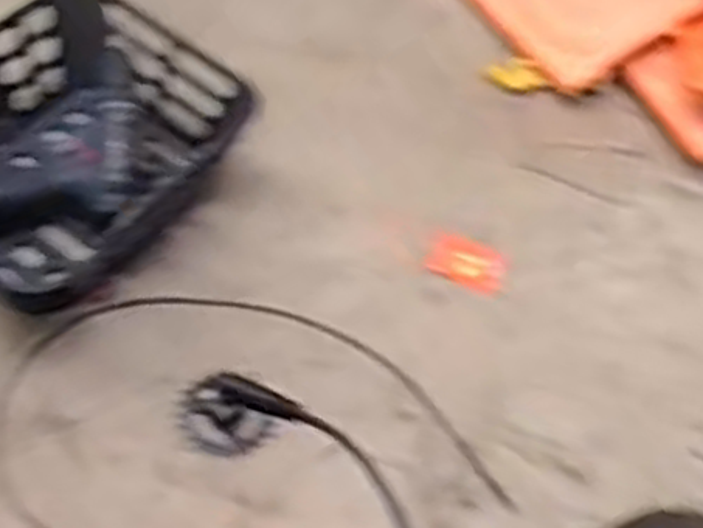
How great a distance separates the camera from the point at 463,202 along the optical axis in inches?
46.46

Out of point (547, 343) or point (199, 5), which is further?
point (199, 5)

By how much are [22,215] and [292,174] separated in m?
0.27

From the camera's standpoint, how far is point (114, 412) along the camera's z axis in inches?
39.61

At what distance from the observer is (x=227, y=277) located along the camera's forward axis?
1.10m

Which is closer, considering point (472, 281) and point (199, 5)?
point (472, 281)

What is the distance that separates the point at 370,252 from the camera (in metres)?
1.13

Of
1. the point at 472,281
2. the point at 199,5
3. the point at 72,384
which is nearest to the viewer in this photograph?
the point at 72,384

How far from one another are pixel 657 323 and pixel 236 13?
573mm

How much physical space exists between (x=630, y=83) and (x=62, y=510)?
2.516 feet

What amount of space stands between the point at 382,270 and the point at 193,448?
261 millimetres

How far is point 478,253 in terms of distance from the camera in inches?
45.19

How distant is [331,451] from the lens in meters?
1.00

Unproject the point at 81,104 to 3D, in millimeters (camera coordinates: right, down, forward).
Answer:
(-285, -168, 1186)

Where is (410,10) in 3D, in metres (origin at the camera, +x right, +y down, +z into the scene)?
(0.068, -0.297, 1.341)

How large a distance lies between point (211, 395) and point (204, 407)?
0.52 inches

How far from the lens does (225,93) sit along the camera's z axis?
3.687 feet

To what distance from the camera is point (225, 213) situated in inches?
44.99

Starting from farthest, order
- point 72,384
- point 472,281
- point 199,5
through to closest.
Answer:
1. point 199,5
2. point 472,281
3. point 72,384

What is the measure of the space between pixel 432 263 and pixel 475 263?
0.144 feet

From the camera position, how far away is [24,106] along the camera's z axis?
116.5cm

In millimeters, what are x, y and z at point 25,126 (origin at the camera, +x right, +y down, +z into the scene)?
(-339, -143, 1166)
